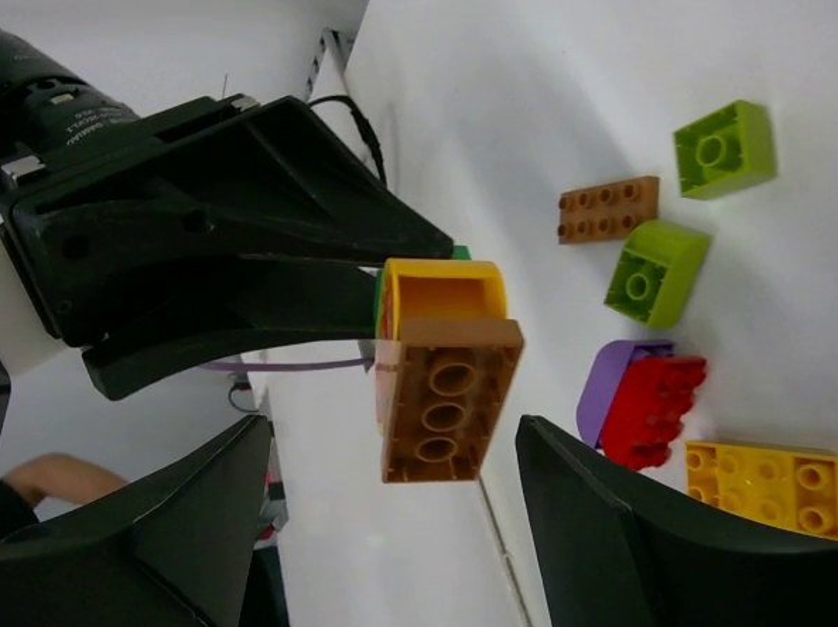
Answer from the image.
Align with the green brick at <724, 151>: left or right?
Right, judging by the image.
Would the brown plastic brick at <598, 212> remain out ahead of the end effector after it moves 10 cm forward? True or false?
true
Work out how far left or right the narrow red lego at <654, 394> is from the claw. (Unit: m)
Looks like 0.121 m to the right.
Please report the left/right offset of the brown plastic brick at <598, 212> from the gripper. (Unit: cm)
11.4 cm to the right, more or less.
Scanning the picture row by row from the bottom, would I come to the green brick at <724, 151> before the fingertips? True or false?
False.
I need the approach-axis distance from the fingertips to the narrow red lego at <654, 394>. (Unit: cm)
7.0 cm along the approach axis.
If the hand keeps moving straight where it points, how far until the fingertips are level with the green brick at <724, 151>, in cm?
13.5 cm forward.
